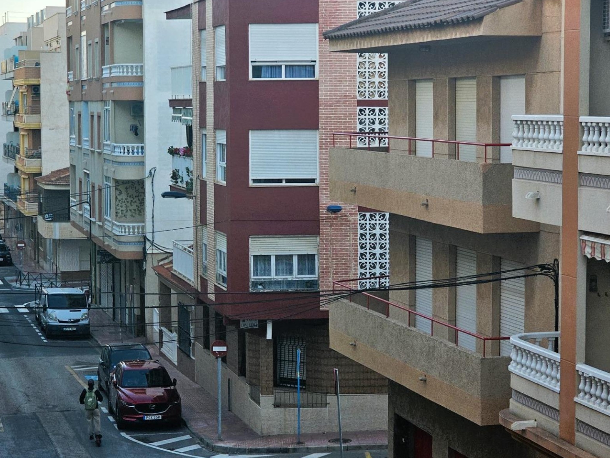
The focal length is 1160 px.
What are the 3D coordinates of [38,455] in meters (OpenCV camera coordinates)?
(-6.19, 5.25, 26.84)

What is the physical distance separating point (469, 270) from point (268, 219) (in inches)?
415

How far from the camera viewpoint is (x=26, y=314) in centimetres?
5341

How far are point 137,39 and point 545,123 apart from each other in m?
31.6

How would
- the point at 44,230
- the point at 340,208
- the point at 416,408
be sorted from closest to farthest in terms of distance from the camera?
the point at 416,408 < the point at 340,208 < the point at 44,230

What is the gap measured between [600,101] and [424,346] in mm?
5219

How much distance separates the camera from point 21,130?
75.3 meters

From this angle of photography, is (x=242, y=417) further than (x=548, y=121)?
Yes

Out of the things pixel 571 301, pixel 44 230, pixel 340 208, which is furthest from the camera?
pixel 44 230

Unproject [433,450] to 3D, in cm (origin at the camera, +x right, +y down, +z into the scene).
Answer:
(222, 381, 2003)

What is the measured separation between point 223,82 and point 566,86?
1624 cm

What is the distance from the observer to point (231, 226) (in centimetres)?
2867

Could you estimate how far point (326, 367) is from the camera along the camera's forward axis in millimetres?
29288

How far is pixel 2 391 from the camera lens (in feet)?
115

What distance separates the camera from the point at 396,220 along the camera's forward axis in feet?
69.0

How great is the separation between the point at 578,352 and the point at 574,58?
3.38 metres

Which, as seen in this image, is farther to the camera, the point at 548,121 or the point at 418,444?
the point at 418,444

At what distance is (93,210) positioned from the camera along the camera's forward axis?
49031mm

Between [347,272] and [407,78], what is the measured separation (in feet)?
30.3

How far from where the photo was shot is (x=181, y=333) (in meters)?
38.7

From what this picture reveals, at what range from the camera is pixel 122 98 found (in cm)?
4330

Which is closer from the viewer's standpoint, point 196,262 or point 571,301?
point 571,301

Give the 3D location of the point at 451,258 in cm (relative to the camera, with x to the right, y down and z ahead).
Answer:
(241, 49, 1914)
